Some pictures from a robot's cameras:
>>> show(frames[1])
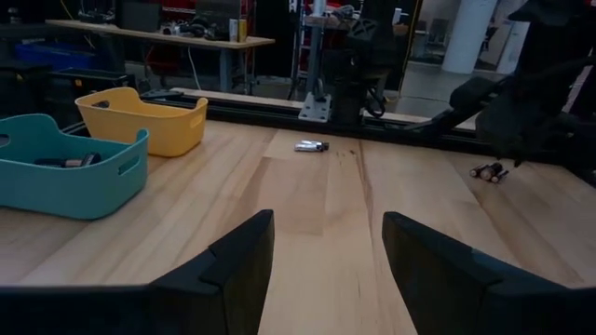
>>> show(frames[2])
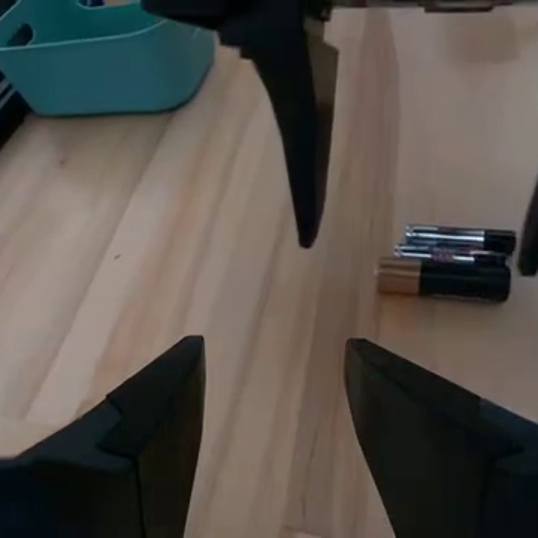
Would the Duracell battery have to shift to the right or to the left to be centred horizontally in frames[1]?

Left.

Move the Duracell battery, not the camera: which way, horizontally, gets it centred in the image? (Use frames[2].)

Left.

